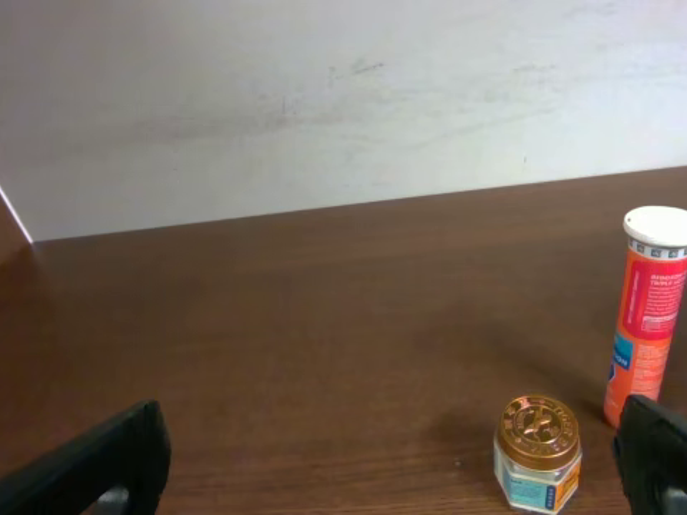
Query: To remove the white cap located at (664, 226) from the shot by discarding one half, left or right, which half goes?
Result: Right.
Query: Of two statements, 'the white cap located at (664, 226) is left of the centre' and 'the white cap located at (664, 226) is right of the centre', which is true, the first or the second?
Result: The second.
